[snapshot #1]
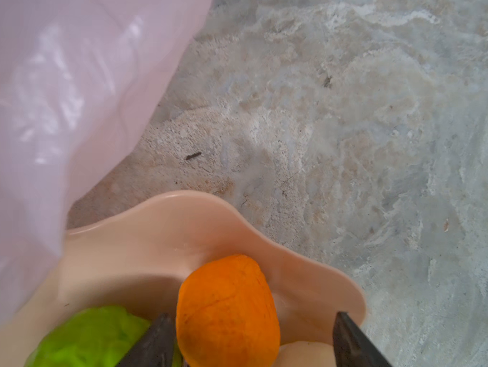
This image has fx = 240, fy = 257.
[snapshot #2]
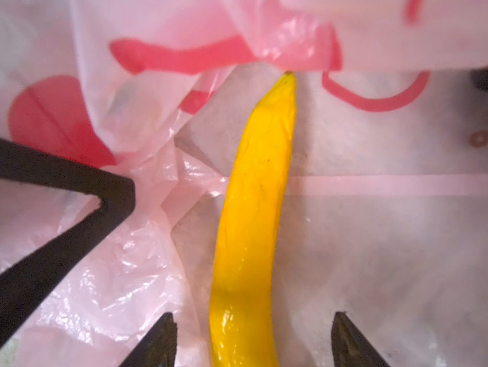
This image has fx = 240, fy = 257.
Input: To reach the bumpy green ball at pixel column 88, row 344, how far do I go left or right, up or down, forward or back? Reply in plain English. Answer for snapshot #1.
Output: Approximately 7.1 cm to the left, 1.7 cm down and 0.5 cm forward.
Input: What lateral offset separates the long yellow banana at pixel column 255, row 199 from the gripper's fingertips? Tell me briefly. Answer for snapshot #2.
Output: Roughly 0.3 cm to the right.
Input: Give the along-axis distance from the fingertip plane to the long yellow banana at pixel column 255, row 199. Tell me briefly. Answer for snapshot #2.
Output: 3.1 cm ahead.
